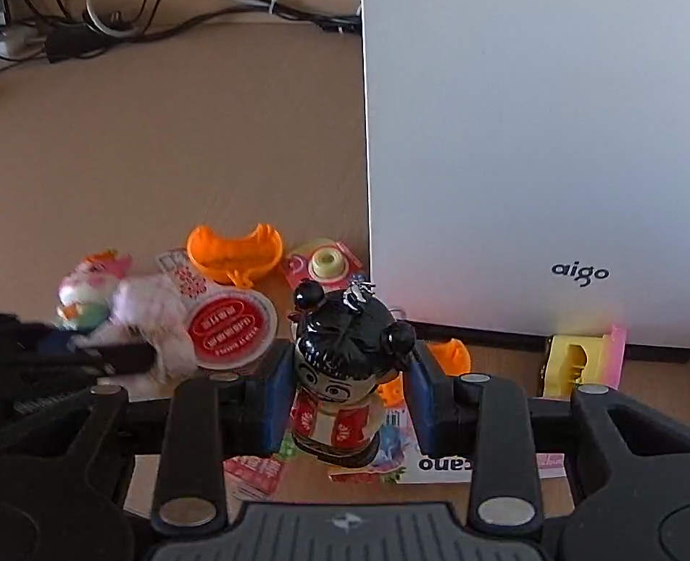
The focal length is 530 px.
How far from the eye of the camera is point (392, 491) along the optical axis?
0.284 m

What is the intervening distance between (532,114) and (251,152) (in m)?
0.324

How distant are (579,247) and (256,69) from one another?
0.453 metres

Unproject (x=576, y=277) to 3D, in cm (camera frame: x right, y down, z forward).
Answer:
(12.1, 0.1, 27.4)

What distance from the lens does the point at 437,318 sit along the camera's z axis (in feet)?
1.052

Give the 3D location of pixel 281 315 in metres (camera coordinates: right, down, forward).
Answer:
(-0.040, 0.022, 0.348)

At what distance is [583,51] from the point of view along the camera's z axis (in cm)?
18.3

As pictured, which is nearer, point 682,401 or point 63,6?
point 682,401

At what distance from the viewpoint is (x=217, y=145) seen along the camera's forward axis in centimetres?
49.3

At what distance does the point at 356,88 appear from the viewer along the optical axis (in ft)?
1.862

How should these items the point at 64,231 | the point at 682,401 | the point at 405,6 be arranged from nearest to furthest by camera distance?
the point at 405,6, the point at 682,401, the point at 64,231

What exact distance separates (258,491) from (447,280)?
15.2cm

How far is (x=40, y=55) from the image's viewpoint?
65.9 centimetres

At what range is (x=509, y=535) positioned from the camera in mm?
57

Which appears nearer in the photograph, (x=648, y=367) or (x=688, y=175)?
(x=688, y=175)

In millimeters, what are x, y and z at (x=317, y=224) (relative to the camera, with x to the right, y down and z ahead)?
(-21, -43, 428)

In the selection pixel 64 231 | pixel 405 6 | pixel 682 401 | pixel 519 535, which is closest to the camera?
pixel 519 535

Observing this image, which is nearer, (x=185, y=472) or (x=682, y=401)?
(x=185, y=472)

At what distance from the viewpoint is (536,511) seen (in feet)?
0.195

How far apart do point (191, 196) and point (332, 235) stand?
12.6 cm

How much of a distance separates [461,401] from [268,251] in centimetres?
28.5

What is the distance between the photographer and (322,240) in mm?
409

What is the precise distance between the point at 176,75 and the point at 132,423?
1.905 ft
